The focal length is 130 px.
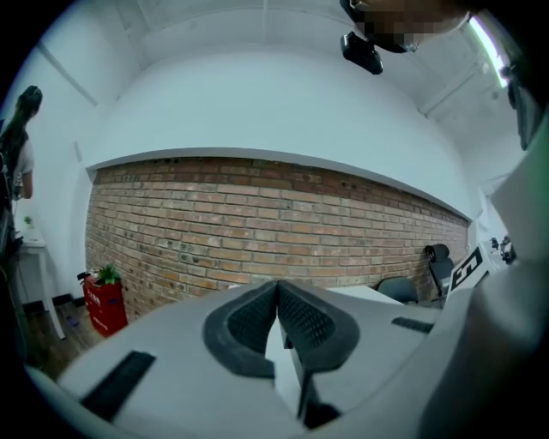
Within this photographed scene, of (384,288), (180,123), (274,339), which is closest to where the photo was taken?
(274,339)

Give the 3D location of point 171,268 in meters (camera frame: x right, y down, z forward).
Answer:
(-0.586, 0.284, 0.591)

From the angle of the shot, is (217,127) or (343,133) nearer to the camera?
(217,127)

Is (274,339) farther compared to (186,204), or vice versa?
(186,204)

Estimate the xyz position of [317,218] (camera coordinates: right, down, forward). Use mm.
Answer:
(231, -3, 687)

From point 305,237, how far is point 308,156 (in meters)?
0.413

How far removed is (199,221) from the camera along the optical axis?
0.638m

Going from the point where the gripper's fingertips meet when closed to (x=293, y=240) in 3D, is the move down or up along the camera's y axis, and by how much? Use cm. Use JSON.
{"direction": "down", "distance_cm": 6.0}

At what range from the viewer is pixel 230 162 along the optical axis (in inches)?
27.08

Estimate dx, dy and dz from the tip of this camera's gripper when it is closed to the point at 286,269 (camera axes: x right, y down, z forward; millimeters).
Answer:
(46, 211, 532)

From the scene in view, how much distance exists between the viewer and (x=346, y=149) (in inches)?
23.59

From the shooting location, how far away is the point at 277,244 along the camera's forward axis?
65.4 cm

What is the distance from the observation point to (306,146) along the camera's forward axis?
57.9 cm

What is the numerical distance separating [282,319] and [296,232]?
584 millimetres

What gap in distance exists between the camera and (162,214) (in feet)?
2.043

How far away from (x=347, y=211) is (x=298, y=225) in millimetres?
314

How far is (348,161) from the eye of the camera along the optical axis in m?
0.591

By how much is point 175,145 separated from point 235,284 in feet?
2.630

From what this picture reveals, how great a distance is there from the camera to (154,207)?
623 millimetres

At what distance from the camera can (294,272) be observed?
0.644 metres

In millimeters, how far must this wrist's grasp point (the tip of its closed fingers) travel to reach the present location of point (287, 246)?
558

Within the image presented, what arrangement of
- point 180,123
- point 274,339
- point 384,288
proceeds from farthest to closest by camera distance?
1. point 384,288
2. point 180,123
3. point 274,339

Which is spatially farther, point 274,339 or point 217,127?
point 217,127

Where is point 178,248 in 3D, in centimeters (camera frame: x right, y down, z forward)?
(-53.4, 16.4, 61.0)

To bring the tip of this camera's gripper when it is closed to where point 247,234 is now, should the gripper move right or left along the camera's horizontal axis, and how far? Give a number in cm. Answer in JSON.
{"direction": "left", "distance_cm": 15.1}

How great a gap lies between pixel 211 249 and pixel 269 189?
1.445ft

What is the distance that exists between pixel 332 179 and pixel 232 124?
0.633 m
